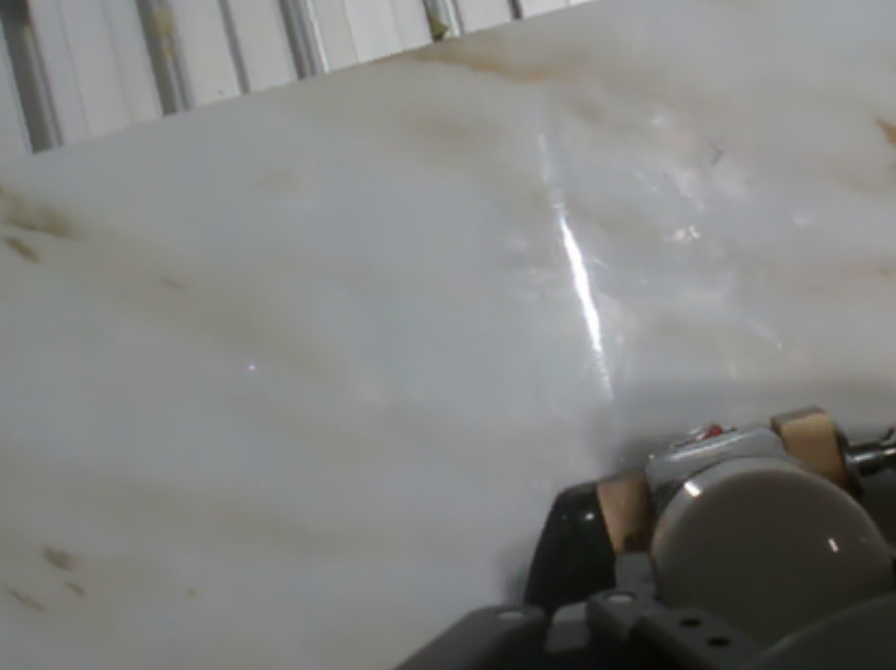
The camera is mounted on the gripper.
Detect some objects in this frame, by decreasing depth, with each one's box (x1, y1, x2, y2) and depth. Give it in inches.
- wooden block: [770, 408, 855, 492]; 11.1 in
- wooden block: [597, 473, 653, 553]; 10.9 in

